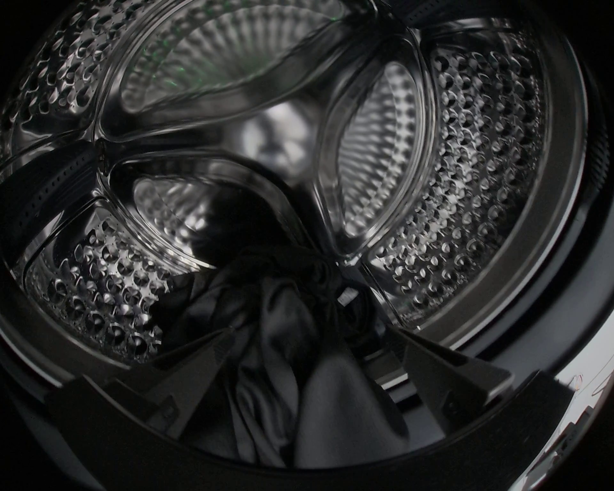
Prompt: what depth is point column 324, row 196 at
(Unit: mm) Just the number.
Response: 208

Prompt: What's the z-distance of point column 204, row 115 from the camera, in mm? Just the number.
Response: 126

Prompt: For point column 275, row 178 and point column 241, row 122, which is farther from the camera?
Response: point column 275, row 178

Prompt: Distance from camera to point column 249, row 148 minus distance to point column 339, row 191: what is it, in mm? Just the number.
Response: -53

